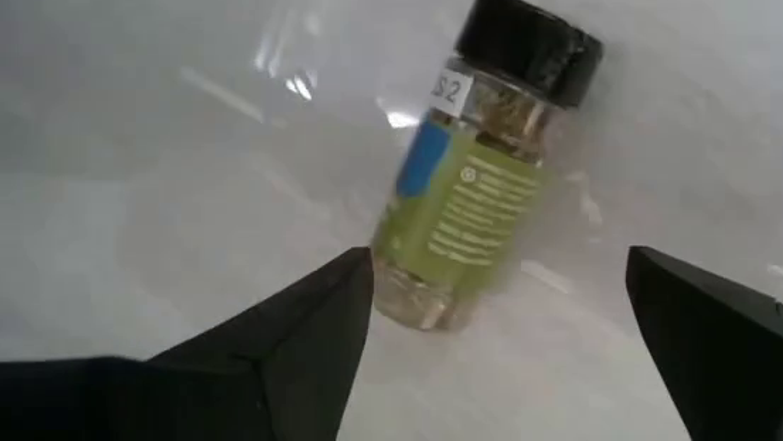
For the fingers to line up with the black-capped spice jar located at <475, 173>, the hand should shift 5 mm to the left.
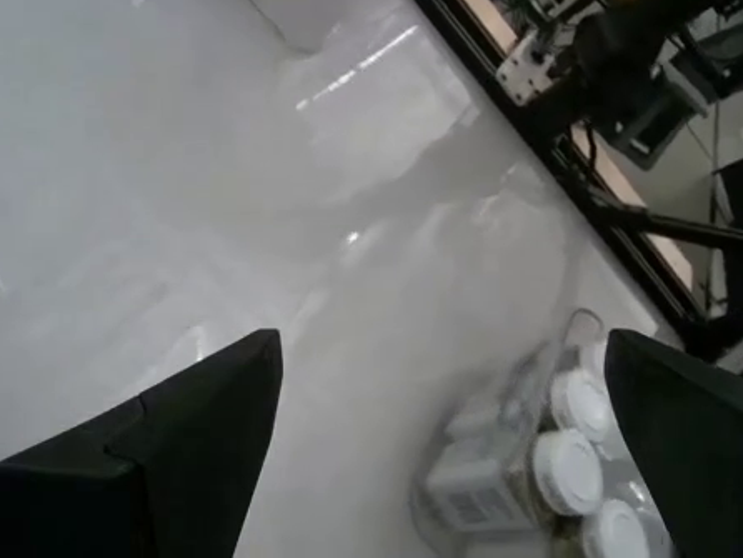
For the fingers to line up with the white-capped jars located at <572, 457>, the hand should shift 84 mm to the right.
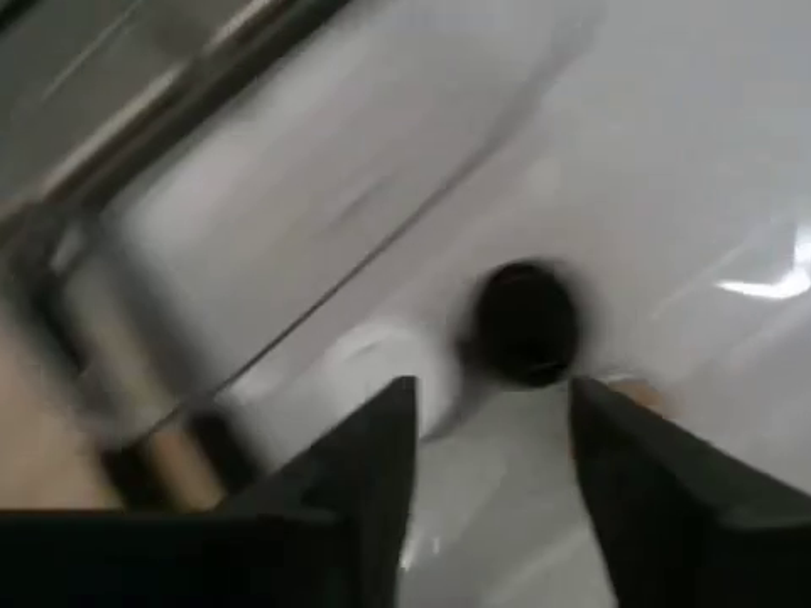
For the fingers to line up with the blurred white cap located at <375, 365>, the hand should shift 52 mm to the left.
